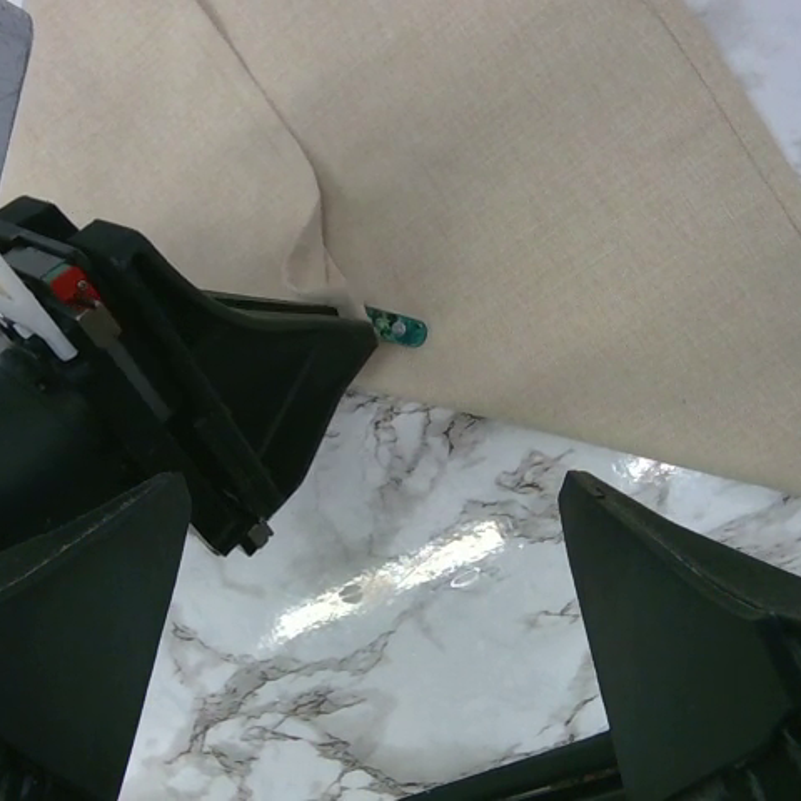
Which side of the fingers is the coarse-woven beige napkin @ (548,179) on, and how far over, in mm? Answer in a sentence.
Measured left/right from the fingertips, the coarse-woven beige napkin @ (548,179) sits 70 millimetres to the right.
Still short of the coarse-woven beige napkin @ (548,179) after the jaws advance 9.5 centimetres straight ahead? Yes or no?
yes
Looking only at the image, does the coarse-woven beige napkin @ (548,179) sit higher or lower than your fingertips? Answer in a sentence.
The coarse-woven beige napkin @ (548,179) is higher in the image.
